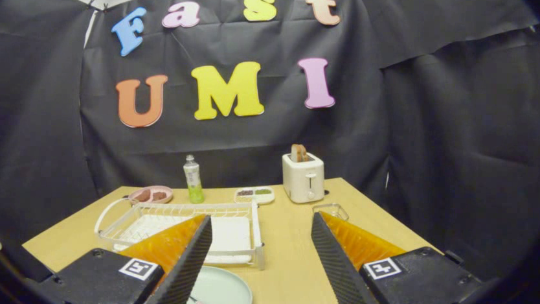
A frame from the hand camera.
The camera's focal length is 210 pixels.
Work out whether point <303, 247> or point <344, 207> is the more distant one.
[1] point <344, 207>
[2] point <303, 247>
1
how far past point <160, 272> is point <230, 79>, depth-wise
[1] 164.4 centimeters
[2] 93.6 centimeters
2
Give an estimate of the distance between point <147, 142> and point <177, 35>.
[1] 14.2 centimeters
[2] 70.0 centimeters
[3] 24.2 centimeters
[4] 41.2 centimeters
2
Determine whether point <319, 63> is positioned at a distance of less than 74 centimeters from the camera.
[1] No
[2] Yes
1
